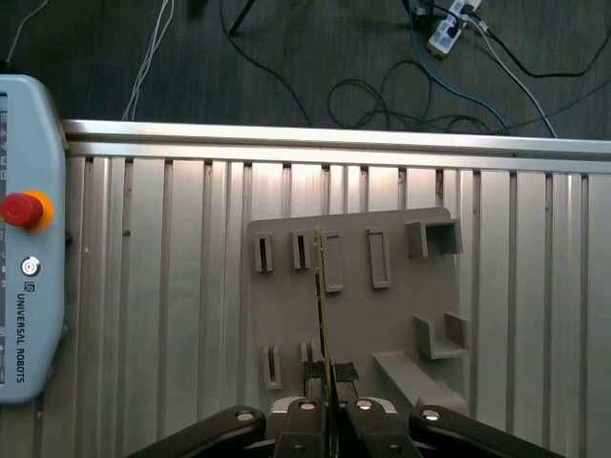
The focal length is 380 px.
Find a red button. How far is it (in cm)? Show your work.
Position in the image: (22, 210)
Endpoints: (21, 193), (21, 226)
Apparent size = 226 - 193 = 33 px
Physical size: about 2.8 cm
Depth = focal length * physical size / apparent size = 380 * 2.8 / 33 = 32.2 cm
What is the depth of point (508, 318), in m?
0.39
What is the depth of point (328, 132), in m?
0.39
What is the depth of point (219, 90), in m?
1.22
